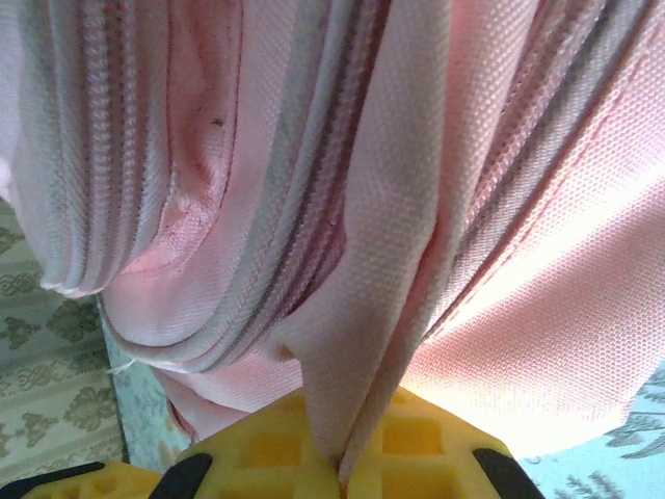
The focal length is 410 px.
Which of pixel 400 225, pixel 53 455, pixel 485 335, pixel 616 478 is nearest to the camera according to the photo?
pixel 400 225

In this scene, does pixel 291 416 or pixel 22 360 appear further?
pixel 22 360

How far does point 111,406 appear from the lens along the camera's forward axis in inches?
25.70

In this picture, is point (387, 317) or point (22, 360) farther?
point (22, 360)

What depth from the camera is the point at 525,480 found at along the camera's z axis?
0.055 meters

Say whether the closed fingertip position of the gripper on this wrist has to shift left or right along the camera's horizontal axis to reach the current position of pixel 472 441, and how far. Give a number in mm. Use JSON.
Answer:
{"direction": "right", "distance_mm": 21}

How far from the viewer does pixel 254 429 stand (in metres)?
0.071

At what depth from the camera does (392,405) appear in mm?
78

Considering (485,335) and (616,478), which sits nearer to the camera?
(485,335)

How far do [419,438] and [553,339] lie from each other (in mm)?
58

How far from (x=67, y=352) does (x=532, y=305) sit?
2.356 feet

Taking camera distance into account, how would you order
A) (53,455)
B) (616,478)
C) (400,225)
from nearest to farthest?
(400,225) < (616,478) < (53,455)

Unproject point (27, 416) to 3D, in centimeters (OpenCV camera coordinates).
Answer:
(-44.5, 24.1, 57.9)

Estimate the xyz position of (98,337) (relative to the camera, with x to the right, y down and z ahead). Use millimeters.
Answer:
(-391, 145, 662)

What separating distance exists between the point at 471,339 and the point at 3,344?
705 millimetres

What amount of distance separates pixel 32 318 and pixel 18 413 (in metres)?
0.134

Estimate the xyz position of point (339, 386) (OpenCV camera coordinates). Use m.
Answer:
(0.001, 0.024, 0.072)

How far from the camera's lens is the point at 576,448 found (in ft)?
0.552

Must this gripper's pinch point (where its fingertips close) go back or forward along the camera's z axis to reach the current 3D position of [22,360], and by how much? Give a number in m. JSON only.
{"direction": "forward", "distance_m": 0.496}

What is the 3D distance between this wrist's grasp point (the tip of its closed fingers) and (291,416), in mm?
21

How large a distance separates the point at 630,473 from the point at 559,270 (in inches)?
4.43

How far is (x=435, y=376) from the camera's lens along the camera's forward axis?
11.7 cm

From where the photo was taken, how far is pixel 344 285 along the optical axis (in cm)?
7.0

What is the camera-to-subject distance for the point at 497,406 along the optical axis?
0.117m

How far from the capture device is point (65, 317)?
2.091ft

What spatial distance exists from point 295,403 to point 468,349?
56mm

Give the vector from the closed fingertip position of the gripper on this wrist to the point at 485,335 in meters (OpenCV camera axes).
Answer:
(0.040, -0.012, 0.018)
